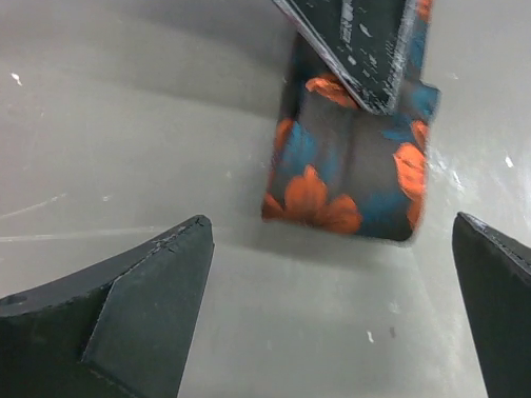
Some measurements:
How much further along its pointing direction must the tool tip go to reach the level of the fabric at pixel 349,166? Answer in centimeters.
1.8 centimeters
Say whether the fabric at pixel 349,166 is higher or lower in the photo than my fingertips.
higher
